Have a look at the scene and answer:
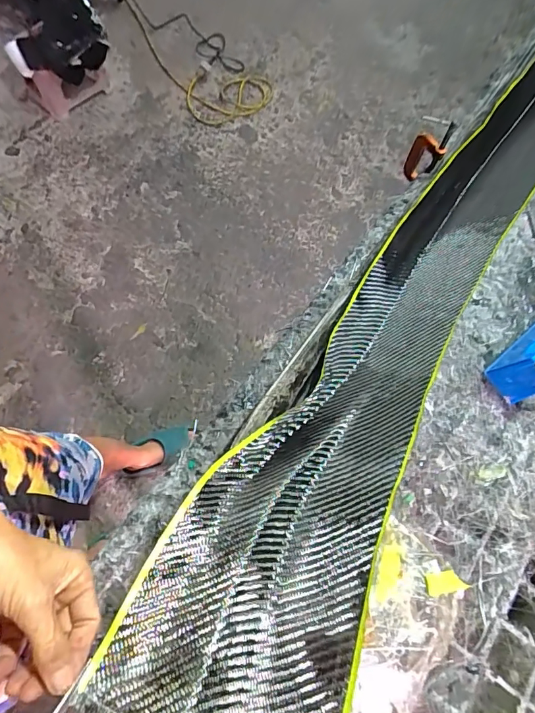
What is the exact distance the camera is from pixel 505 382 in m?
0.592

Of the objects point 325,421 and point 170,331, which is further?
point 170,331

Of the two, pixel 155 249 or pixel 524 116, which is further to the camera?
pixel 155 249

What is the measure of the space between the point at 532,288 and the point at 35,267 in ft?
4.890

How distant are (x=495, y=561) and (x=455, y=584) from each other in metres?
0.163

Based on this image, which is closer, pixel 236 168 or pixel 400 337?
pixel 400 337

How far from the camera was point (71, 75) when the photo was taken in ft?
5.411

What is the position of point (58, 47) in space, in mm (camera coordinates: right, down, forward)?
(-769, -1137, 1620)

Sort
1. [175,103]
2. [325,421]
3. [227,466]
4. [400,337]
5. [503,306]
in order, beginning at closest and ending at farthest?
[227,466] → [325,421] → [400,337] → [503,306] → [175,103]

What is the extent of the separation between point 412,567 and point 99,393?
3.856 ft

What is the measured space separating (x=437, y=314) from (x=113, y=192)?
4.669 feet

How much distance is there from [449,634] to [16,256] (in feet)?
5.390

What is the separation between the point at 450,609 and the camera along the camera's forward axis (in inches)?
16.03

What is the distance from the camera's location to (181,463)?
536 mm

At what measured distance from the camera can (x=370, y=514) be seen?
1.368 ft

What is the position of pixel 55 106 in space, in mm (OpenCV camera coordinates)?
(-840, -991, 1747)

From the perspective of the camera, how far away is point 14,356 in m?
1.420

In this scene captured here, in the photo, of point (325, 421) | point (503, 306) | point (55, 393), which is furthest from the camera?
point (55, 393)

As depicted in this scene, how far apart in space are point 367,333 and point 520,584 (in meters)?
0.352

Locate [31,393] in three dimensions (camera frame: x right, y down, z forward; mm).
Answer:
(-738, 117, 1381)

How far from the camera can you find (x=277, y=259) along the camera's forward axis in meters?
1.557

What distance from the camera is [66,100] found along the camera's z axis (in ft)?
5.619

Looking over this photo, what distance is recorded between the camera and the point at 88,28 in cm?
174.7
